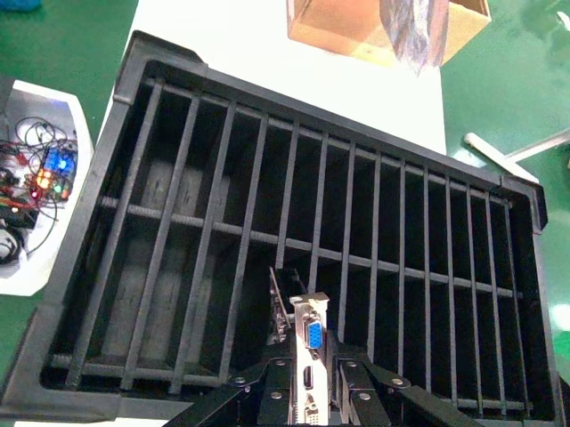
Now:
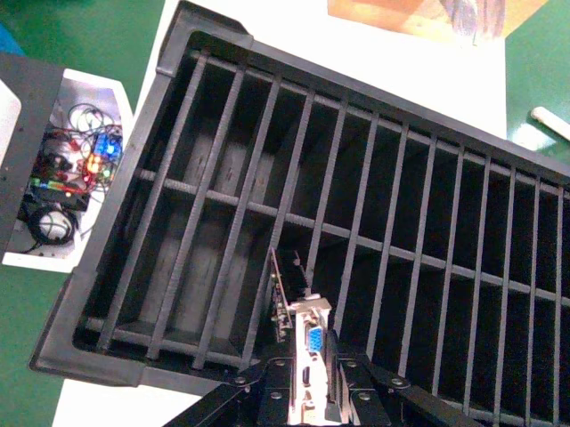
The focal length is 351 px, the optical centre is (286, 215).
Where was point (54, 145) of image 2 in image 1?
[0, 159]
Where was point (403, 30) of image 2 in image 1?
[354, 56]
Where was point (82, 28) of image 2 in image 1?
[31, 41]
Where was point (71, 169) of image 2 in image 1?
[18, 184]
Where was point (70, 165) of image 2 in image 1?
[17, 180]
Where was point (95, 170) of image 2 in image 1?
[45, 185]
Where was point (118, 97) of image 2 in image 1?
[72, 111]
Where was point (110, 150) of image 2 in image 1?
[62, 165]
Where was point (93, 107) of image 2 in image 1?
[43, 120]
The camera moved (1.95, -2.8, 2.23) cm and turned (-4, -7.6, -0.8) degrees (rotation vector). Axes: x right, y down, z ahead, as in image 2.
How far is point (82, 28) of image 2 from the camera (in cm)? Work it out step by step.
Match in image 1: (31, 41)
Lens distortion: small
With the camera's turn undone = (31, 41) rotated by (4, 7.6, 0.8) degrees = (91, 22)
Disparity in x = 91 − 82 = 9 px, too small to triangulate
Depth ≈ 122.9 cm
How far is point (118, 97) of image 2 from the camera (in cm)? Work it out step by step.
Match in image 1: (72, 111)
Lens distortion: small
With the camera's turn undone = (72, 111) rotated by (4, 7.6, 0.8) degrees = (129, 89)
Disparity in x = 129 − 118 = 11 px
Pixels from centre = 129 − 286 = -157 px
Depth = (focal length × move right − pixels from centre × move ahead) ÷ disparity = (351 × 1.95 − (-157) × 2.23) ÷ 11 = (684.45 − (-350.11)) ÷ 11 = 1034.56 ÷ 11 = 94.1 cm
